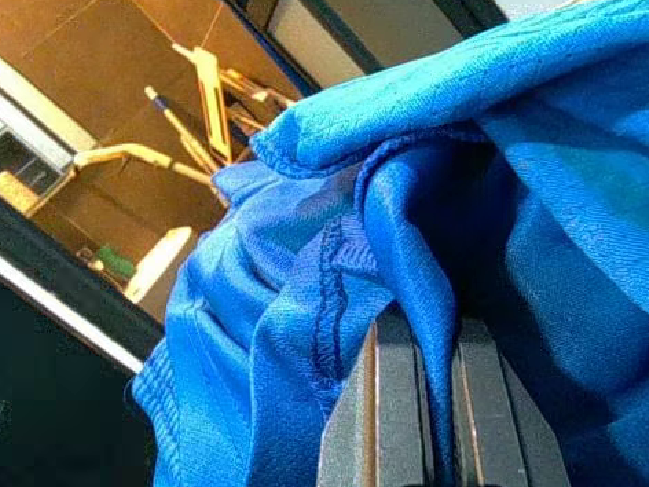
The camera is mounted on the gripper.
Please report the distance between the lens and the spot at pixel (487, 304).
Approx. 10.0 cm
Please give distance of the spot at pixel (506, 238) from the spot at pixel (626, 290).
Approx. 2.4 cm
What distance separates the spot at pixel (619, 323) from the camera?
Approx. 8.6 cm
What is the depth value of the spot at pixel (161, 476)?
Approx. 15.0 cm
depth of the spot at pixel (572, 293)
Approx. 9.0 cm
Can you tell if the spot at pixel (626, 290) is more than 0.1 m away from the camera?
No
